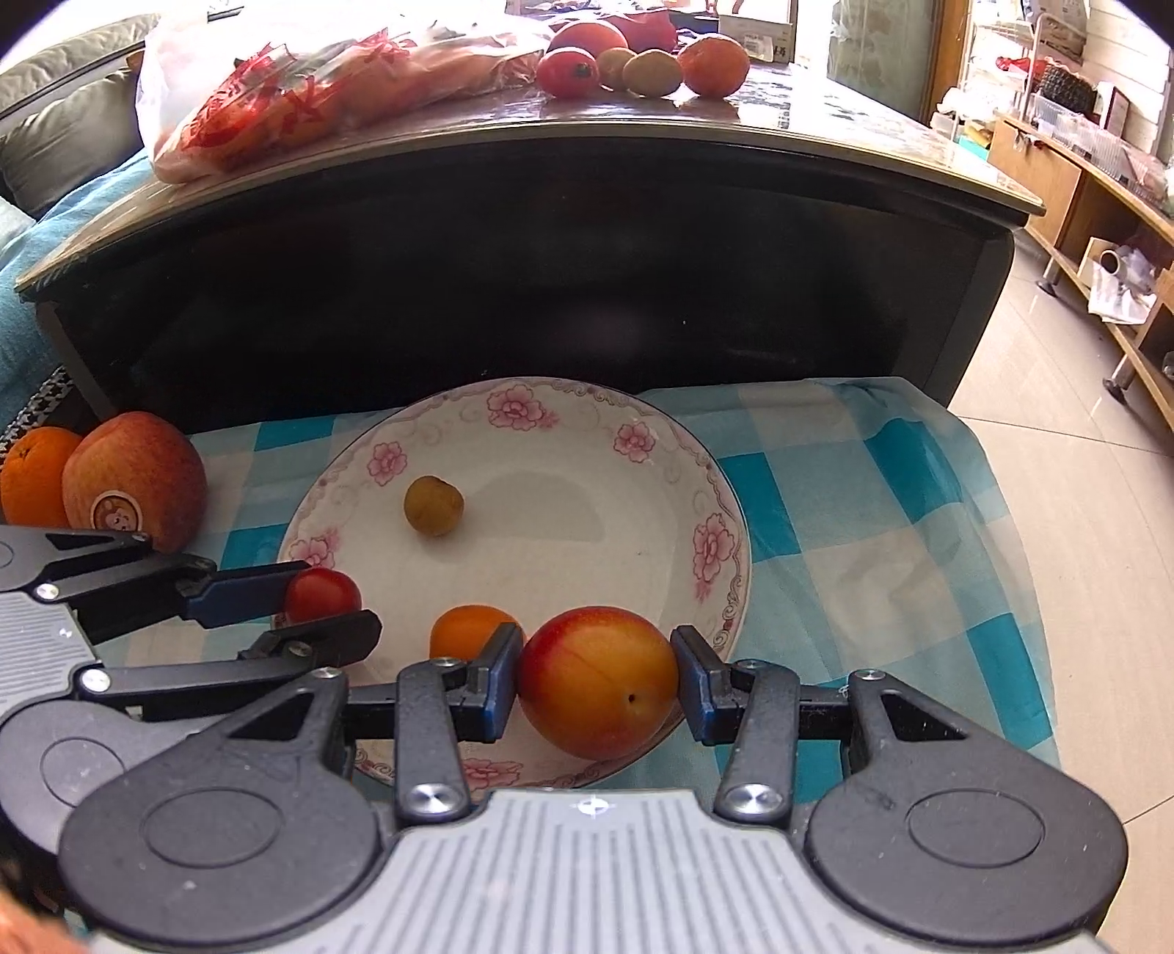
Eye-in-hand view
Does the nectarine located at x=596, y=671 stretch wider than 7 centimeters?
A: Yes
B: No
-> B
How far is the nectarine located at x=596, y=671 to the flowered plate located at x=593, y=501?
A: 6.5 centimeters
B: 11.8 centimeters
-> B
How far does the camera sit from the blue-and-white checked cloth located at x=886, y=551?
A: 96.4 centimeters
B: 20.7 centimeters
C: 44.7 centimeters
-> B
